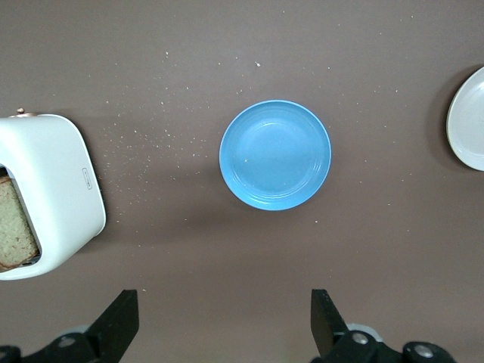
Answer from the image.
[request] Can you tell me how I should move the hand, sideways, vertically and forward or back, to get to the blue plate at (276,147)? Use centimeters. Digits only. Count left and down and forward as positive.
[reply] (-7, -10, 38)
